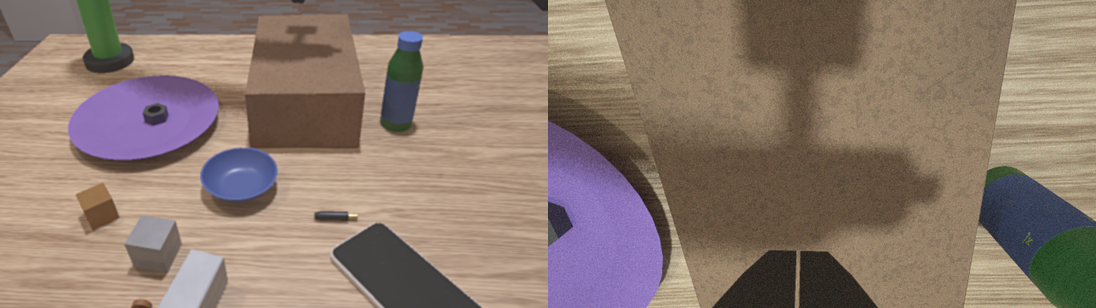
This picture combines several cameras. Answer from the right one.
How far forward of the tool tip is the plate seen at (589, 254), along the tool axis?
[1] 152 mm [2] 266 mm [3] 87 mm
1

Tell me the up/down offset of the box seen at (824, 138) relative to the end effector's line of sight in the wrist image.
up by 13 mm

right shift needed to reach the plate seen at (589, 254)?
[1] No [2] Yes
1

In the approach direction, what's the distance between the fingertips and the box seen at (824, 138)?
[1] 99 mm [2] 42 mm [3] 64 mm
3

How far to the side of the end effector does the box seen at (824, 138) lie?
right by 11 mm

